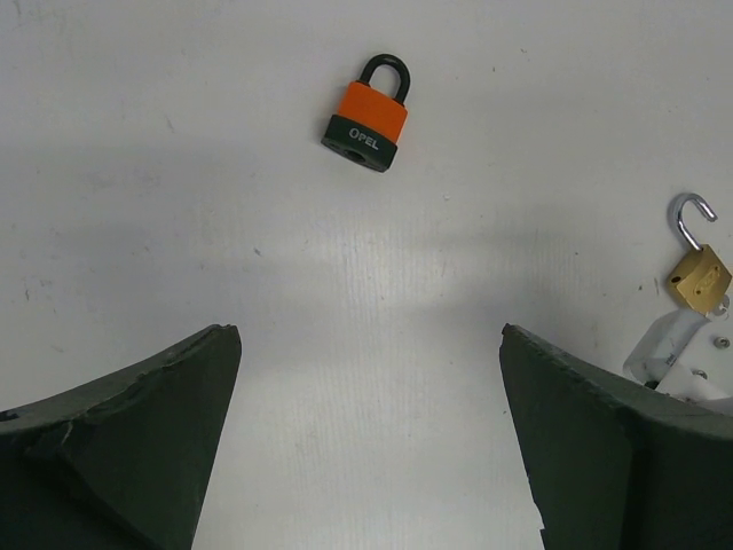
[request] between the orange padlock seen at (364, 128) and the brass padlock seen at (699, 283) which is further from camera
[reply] The brass padlock, by depth.
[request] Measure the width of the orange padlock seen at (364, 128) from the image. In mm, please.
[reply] Approximately 42 mm.
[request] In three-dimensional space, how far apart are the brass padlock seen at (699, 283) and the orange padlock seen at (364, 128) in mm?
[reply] Estimated: 298 mm.
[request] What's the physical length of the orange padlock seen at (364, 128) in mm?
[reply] My estimate is 73 mm.
